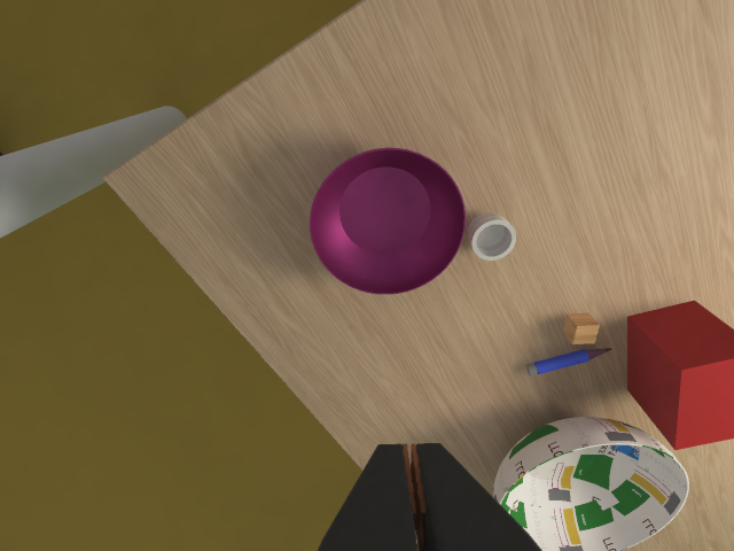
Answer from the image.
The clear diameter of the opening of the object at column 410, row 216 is 0.14 metres.
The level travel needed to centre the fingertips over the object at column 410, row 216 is 0.04 metres.
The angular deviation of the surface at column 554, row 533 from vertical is 21 deg.
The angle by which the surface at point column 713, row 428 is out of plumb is 90 deg.
